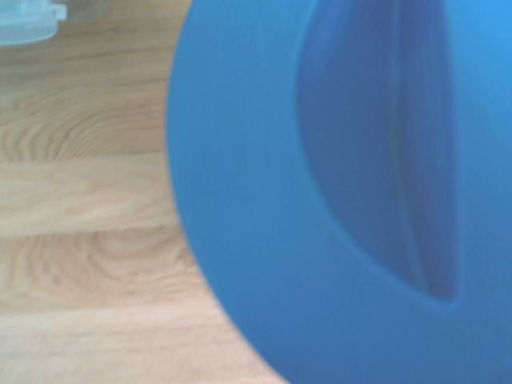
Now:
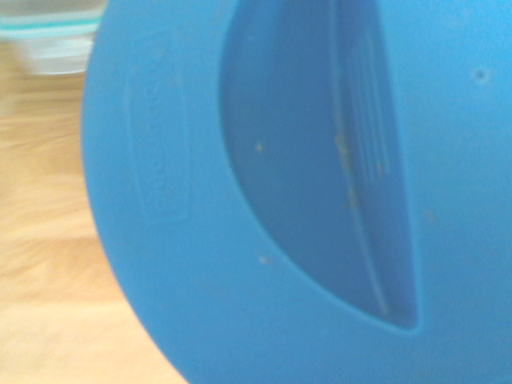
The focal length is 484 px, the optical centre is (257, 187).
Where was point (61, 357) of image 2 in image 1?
[41, 360]
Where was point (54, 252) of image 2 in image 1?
[28, 246]
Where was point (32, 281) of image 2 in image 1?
[6, 279]
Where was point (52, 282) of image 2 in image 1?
[27, 279]
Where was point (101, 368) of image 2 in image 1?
[85, 371]
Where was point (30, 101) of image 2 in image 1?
out of view
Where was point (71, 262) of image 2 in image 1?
[47, 257]
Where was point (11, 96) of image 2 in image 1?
out of view
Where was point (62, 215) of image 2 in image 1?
[34, 206]
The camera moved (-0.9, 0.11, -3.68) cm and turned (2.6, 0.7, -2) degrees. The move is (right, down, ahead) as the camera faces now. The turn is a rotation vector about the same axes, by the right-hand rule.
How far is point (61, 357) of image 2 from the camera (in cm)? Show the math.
Match in image 1: (41, 360)
Lens distortion: small
Without the rotation = (41, 360) rotated by (-2.6, -0.7, 2) degrees = (24, 378)
Parallax in x = 24 - 61 = -37 px
Pixels from centre = 24 - 257 = -233 px
Depth = (focal length * move right - pixels from centre * move ahead) / parallax = (484 * (-0.9) - (-233) * (-3.68)) / (-37) = (-435.6 - 857.44) / (-37) = -1293.04 / (-37) = 34.9 cm
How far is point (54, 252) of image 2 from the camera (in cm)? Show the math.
Match in image 1: (28, 246)
Lens distortion: small
Without the rotation = (28, 246) rotated by (-2.6, -0.7, 2) degrees = (17, 261)
Parallax in x = 17 - 54 = -37 px
Pixels from centre = 17 - 257 = -240 px
Depth = (focal length * move right - pixels from centre * move ahead) / parallax = (484 * (-0.9) - (-240) * (-3.68)) / (-37) = (-435.6 - 883.2) / (-37) = -1318.8 / (-37) = 35.6 cm
